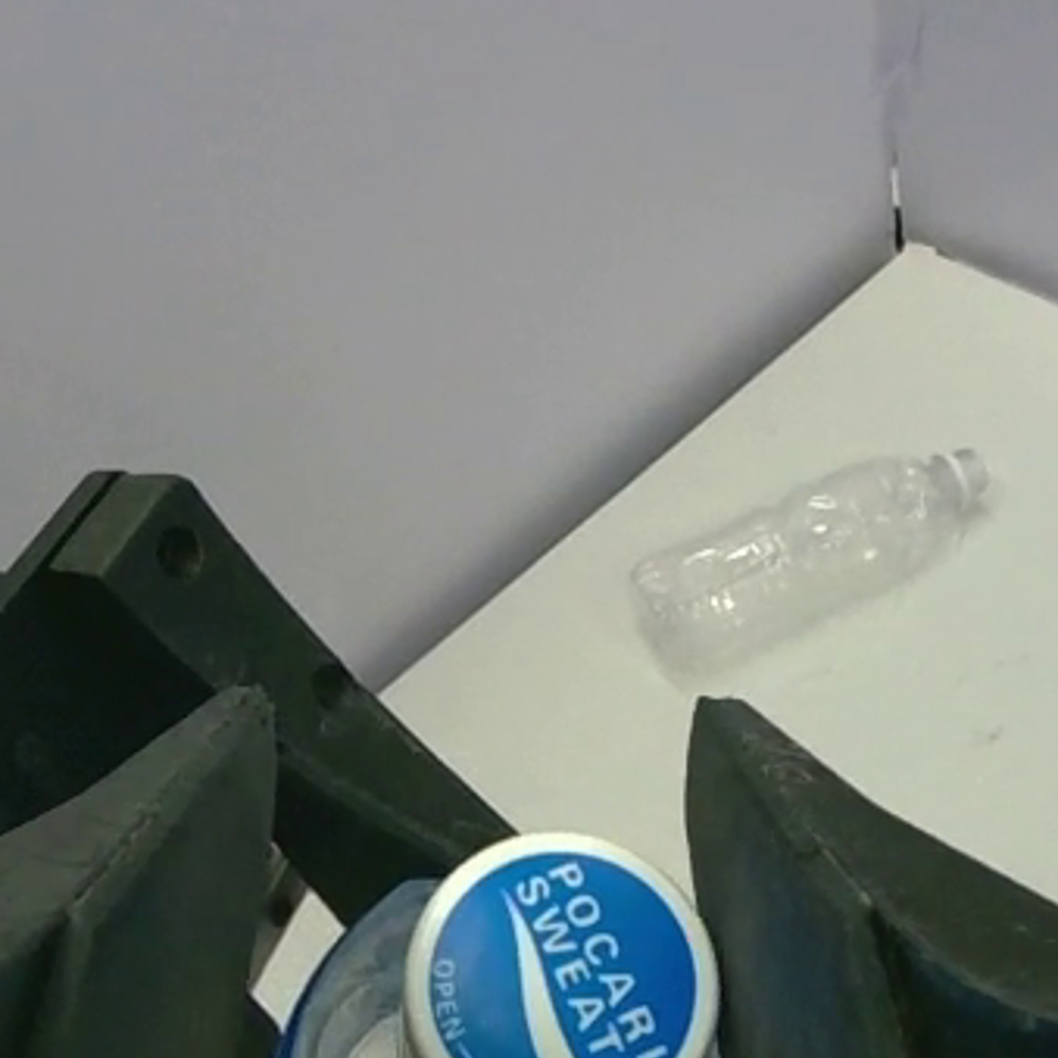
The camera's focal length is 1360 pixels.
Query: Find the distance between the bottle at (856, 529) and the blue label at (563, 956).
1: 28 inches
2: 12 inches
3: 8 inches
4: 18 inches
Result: 1
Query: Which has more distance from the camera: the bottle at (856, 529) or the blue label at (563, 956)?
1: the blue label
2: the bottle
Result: 2
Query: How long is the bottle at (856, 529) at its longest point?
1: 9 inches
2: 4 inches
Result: 1
